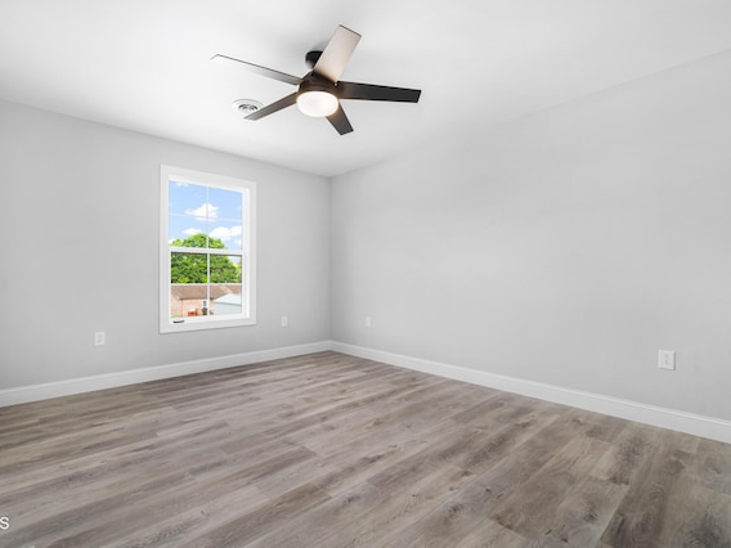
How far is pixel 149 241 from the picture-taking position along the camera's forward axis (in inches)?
151

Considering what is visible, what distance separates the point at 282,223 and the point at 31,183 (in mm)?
2548

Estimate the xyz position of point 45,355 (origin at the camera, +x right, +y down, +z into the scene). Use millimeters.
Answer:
(-2785, 711, 3211)

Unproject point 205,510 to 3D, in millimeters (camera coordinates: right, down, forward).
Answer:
(-728, 1071, 1696)

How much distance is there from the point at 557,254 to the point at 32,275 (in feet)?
14.8

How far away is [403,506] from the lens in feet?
5.79

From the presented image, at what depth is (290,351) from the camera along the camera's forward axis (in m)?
5.01

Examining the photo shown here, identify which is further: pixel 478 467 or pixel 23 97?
pixel 23 97

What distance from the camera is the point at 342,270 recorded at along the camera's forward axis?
5.35 m

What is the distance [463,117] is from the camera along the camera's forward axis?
3567mm

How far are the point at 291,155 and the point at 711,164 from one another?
12.4 ft

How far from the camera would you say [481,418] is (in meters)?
2.90

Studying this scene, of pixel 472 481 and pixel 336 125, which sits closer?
pixel 472 481

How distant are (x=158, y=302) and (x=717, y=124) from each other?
15.9ft

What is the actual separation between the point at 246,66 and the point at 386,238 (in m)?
2.85

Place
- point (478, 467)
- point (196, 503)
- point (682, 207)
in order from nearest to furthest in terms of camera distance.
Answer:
point (196, 503) < point (478, 467) < point (682, 207)

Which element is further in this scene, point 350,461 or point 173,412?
point 173,412

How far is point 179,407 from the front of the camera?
3.04 meters

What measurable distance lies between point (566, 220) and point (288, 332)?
11.5 ft

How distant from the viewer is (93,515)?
1.64 meters

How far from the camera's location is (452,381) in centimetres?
391

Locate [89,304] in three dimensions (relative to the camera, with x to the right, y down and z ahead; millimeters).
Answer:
(-2574, 281, 3450)

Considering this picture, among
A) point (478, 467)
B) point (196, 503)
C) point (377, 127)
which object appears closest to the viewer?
point (196, 503)
